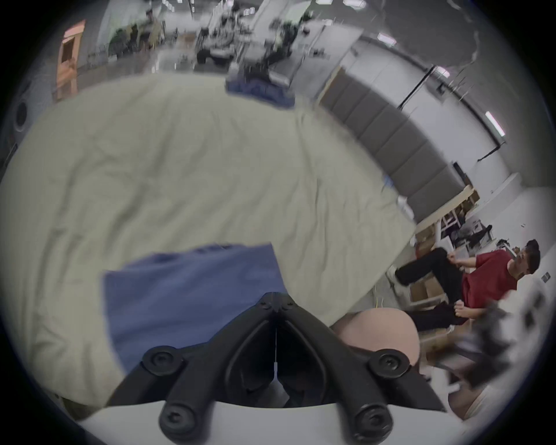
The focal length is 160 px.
Of point (219, 275) and point (306, 84), the camera is closer to point (219, 275).
Point (388, 123) appears at a camera distance of 71.0 cm.
Point (306, 84) lies at a distance from point (388, 123) of about 265.4 cm.
